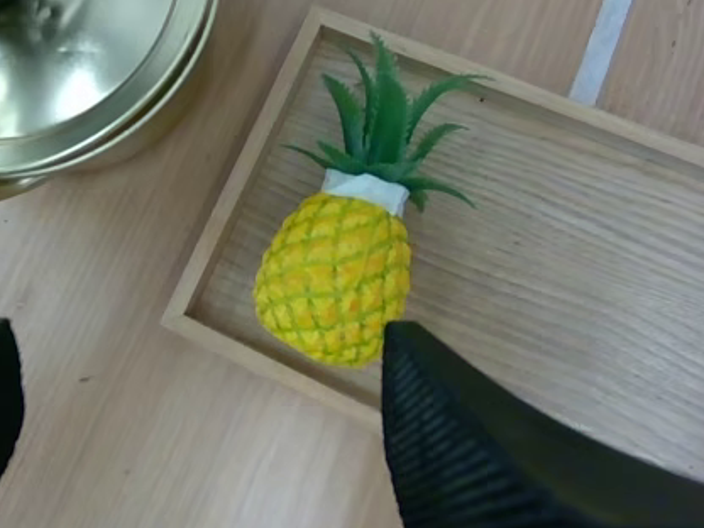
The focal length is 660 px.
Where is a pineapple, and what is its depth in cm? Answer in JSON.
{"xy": [332, 281], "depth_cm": 23.1}
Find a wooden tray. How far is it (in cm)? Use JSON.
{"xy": [627, 276], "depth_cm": 27.3}
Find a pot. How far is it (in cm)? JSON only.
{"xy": [24, 95], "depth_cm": 26.0}
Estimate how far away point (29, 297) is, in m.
0.32
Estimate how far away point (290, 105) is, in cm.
30.8
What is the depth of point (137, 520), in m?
0.28
